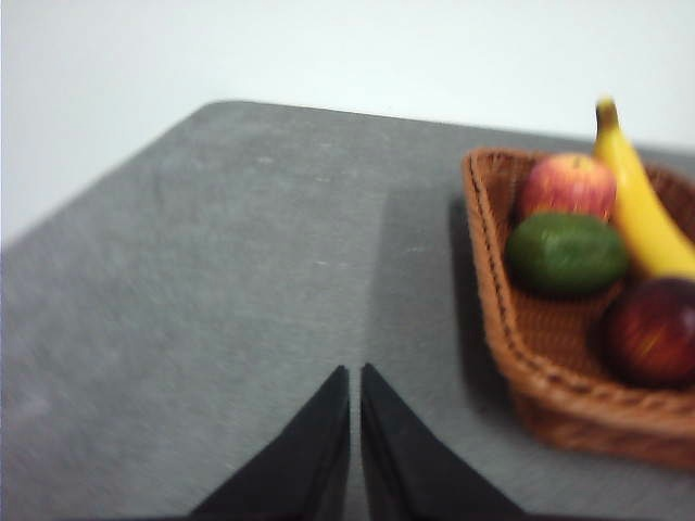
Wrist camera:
Of the wicker basket @ (x=494, y=315) and pixel (x=13, y=254), which has the smaller depth?
=> the wicker basket @ (x=494, y=315)
pixel (x=305, y=213) further from lens than pixel (x=616, y=254)
=> yes
Pixel (x=582, y=162) vs pixel (x=510, y=365), which is nearer the lens?
=> pixel (x=510, y=365)
